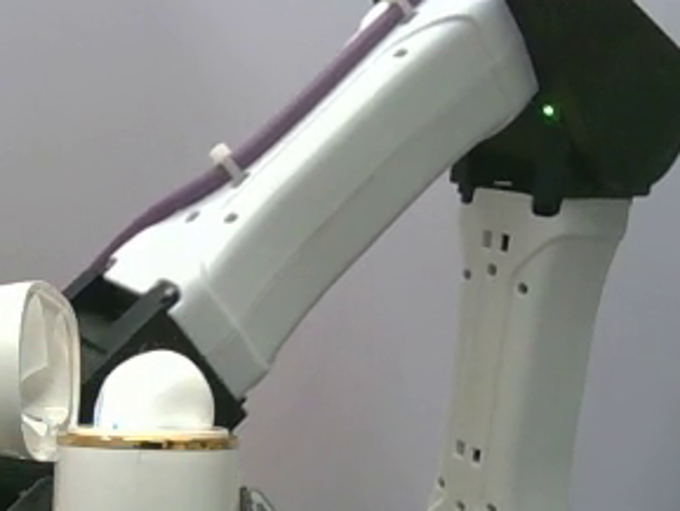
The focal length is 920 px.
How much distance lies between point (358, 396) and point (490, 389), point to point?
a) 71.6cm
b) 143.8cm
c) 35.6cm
c
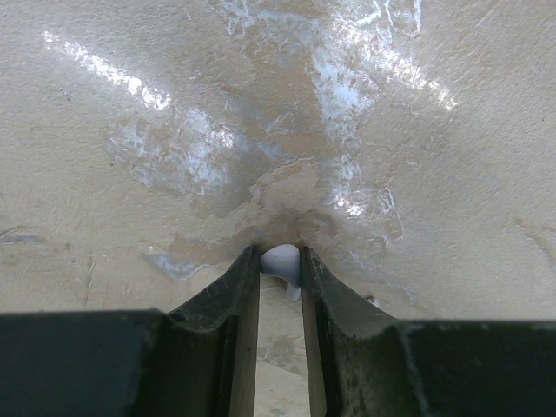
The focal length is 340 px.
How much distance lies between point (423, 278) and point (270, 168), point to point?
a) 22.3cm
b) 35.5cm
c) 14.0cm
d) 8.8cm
d
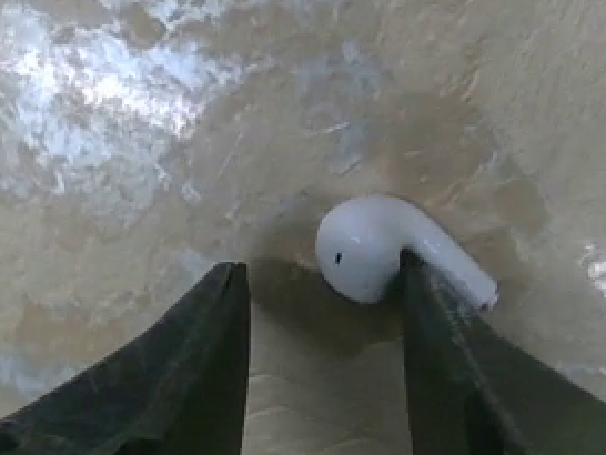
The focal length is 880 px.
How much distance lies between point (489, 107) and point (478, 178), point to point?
1.2cm.
